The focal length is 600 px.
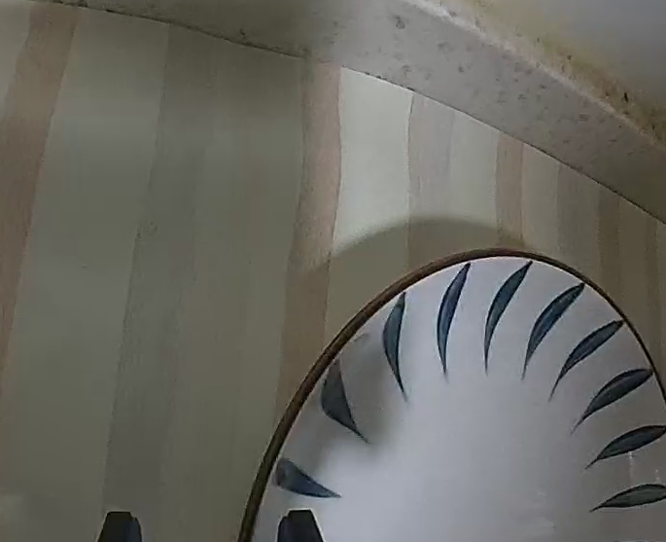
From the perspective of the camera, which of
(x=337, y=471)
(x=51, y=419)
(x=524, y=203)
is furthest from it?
(x=524, y=203)

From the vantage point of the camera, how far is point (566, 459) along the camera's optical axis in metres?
0.185

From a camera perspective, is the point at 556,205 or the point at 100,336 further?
the point at 556,205

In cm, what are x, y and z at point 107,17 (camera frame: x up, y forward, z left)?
(7.5, 15.2, 6.0)

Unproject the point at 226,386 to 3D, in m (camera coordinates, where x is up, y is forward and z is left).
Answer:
(-0.028, 0.142, 0.026)

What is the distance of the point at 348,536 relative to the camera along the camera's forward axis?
145 mm

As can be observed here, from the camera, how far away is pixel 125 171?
0.143m

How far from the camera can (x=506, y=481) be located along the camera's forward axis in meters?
0.175

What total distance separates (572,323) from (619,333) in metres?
0.022

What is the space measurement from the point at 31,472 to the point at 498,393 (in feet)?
0.437

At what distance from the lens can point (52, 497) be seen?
0.382 ft

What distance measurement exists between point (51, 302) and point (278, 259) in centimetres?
5.9

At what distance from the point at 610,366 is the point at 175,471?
14.9 cm

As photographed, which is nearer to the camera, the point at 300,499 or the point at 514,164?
the point at 300,499

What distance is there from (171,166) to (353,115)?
0.203 feet

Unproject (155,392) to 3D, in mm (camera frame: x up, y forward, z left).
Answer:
(-28, 134, 42)

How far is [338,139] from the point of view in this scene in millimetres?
176

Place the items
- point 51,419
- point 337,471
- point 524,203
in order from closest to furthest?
point 51,419 → point 337,471 → point 524,203

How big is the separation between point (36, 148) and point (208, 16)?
0.068m

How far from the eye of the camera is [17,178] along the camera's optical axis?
5.11 inches

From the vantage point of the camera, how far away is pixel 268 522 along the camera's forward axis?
0.408ft

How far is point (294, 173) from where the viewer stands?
0.544ft
